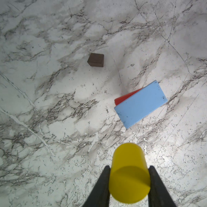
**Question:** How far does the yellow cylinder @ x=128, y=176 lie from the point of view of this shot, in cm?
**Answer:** 7.5 cm

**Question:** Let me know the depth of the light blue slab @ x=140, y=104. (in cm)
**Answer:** 13.2 cm

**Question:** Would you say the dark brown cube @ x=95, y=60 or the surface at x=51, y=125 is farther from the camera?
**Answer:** the surface at x=51, y=125

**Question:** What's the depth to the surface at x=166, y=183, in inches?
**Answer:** 10.0 in

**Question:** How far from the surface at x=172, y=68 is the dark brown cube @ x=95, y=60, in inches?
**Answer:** 7.0 in

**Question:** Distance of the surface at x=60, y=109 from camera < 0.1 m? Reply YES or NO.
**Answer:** NO

